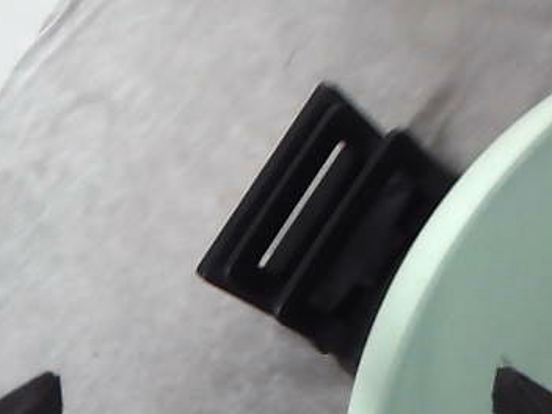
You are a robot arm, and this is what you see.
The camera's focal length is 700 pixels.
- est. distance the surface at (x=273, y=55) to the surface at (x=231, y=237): 20.7 centimetres.
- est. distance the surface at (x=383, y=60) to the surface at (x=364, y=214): 14.3 centimetres.
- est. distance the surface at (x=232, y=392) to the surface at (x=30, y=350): 20.0 centimetres.
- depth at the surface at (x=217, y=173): 49.2 centimetres.
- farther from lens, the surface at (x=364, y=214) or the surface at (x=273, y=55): The surface at (x=273, y=55).
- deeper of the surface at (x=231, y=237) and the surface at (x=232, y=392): The surface at (x=232, y=392).
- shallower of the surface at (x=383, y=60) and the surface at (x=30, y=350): The surface at (x=383, y=60).
